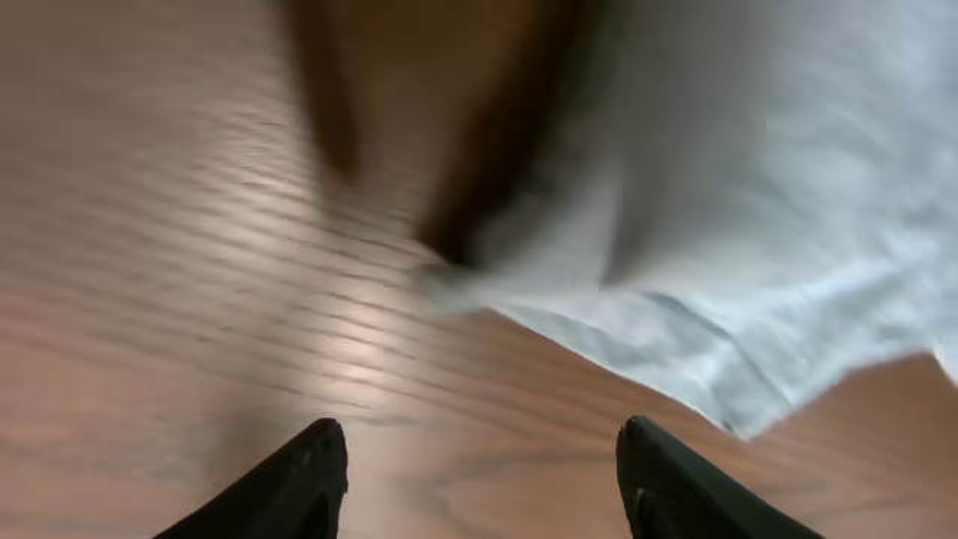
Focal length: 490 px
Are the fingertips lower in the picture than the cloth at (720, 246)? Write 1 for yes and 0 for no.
1
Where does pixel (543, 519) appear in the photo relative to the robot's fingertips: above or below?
below
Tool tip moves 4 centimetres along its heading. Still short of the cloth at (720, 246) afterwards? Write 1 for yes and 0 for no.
1
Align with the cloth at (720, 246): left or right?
right
